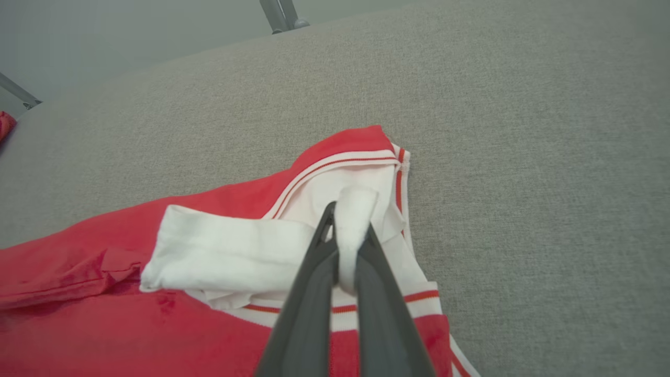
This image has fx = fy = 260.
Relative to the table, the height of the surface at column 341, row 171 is 4 centimeters.
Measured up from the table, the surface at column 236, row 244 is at 6 centimeters.
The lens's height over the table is 16 centimeters.
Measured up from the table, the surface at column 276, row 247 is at 5 centimeters.
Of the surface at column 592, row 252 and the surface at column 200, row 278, the surface at column 592, row 252 is lower.
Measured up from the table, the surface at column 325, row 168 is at 4 centimeters.
